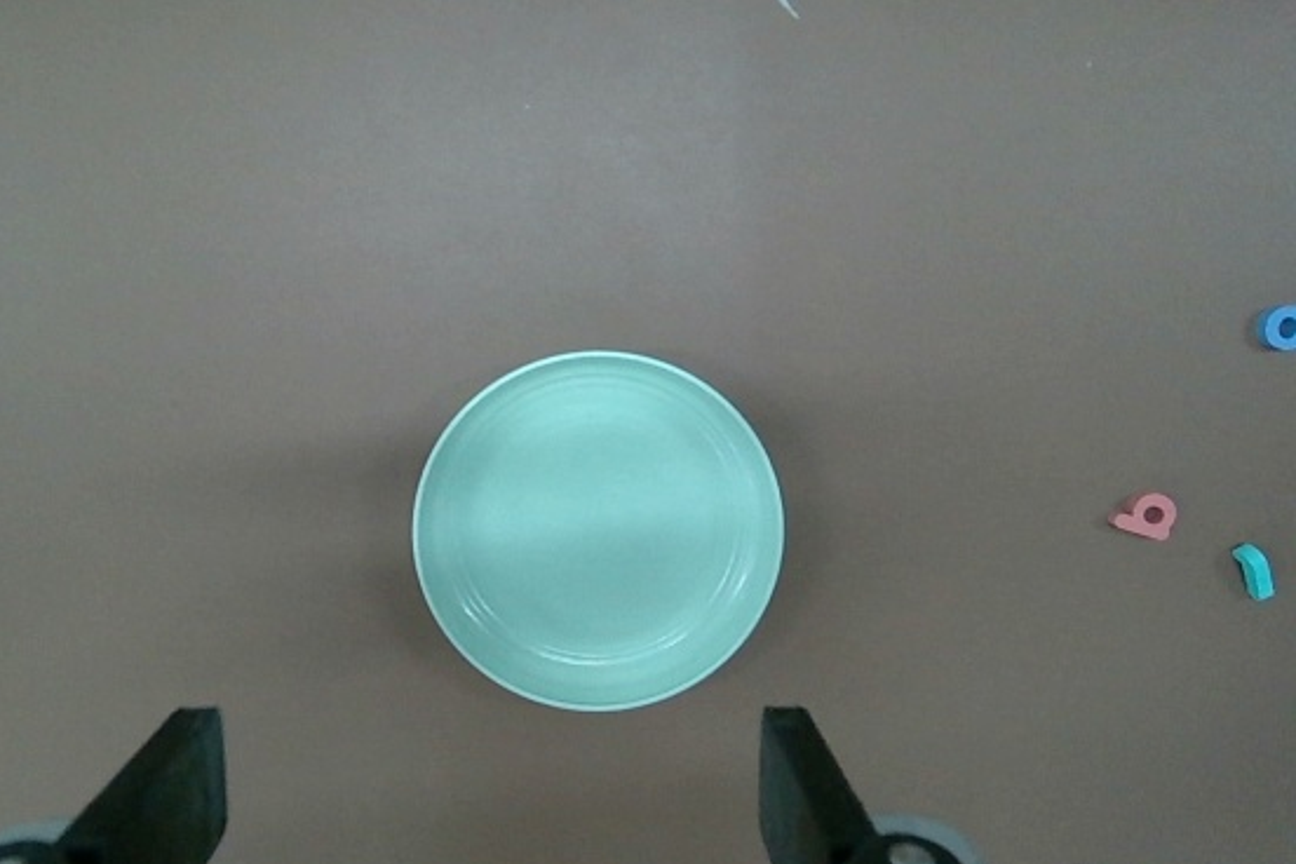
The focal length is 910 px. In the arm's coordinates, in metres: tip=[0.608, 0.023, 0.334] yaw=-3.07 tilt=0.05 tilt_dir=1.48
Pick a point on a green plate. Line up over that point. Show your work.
Green plate: pixel (599, 531)
Where the gripper would land: (538, 413)
Offset right in the picture: about 0.032 m
Offset up in the picture: about -0.066 m
Picture right, in the arm's axes = (cos(yaw), sin(yaw)) = (cos(-3.07), sin(-3.07)) = (-0.997, -0.072)
Picture up, in the arm's axes = (-sin(yaw), cos(yaw)) = (0.072, -0.997)
Move = offset right * picture right + offset up * picture up = 0.032 * (-0.997, -0.072) + (-0.066) * (0.072, -0.997) = (-0.037, 0.063) m
New position = tip + move = (0.608, 0.023) + (-0.037, 0.063) = (0.571, 0.086) m
Length of the move = sqrt((-0.037)^2 + 0.063^2) = 0.073 m
Already lined up (within 0.02 m)? 0.073 >= 0.02, so no
